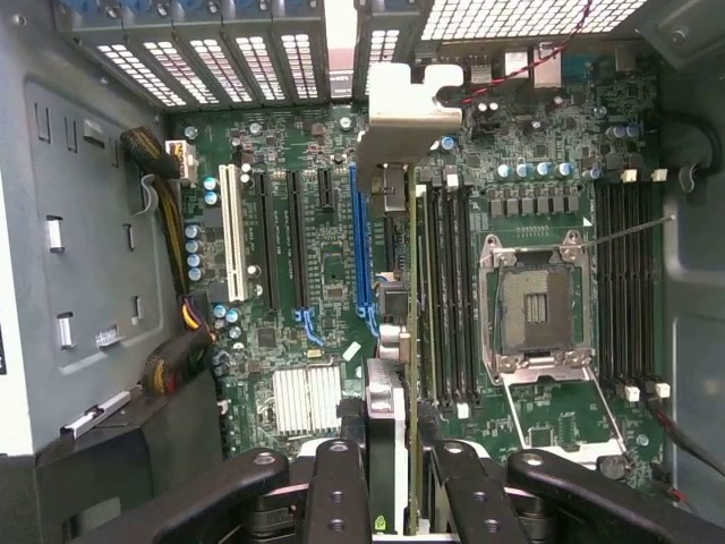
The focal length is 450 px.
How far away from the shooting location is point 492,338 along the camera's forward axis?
0.989 ft

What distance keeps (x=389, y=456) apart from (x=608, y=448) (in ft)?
0.654

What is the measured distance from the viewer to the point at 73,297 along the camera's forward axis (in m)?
0.182

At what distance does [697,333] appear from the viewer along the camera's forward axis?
282 mm

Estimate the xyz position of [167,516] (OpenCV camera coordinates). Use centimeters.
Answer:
(-3.4, 4.2, 7.8)

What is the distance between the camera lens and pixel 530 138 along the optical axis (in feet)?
0.972

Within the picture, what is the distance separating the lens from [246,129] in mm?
289

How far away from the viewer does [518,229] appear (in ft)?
0.980

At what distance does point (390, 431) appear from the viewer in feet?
0.423

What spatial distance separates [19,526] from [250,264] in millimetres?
174

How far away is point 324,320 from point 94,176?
15.4 cm

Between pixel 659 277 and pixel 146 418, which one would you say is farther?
pixel 659 277

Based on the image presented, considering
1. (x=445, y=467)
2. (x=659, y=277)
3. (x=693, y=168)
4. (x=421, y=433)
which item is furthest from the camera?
(x=659, y=277)

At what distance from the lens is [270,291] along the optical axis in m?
0.294

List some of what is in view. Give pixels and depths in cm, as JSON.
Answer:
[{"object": "heatsink", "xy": [305, 400], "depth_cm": 29.7}, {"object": "gpu", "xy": [390, 414], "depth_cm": 13.1}, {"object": "open CPU socket", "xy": [537, 300], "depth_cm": 30.1}]

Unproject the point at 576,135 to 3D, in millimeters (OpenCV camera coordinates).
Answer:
(144, -95, 297)

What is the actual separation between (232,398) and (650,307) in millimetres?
291

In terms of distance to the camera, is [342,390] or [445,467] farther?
[342,390]
